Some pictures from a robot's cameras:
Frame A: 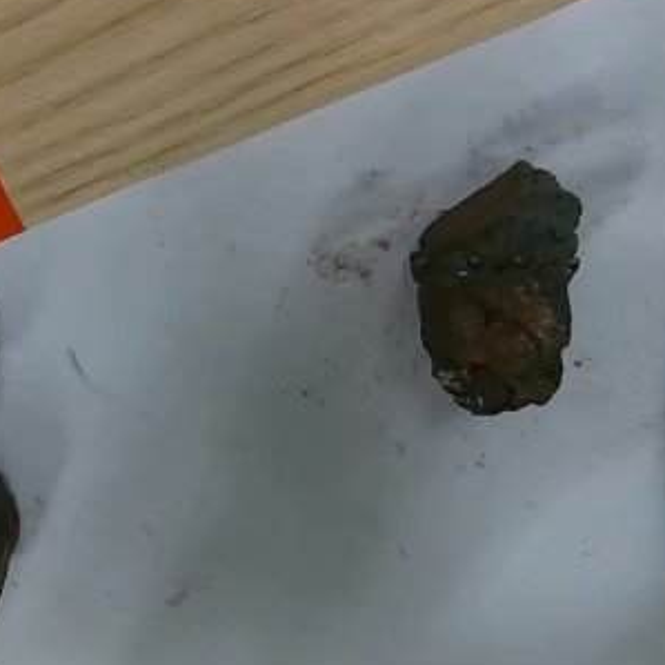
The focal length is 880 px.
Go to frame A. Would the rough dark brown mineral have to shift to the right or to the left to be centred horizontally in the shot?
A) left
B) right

A

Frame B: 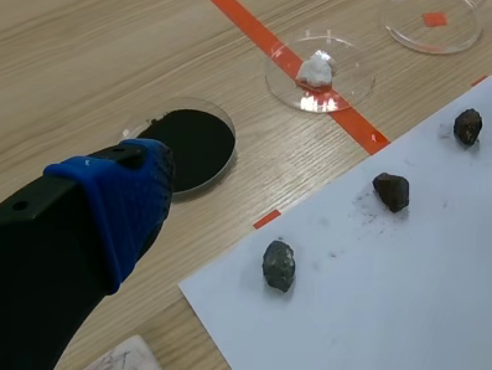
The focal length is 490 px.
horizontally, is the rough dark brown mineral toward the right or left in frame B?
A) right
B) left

A

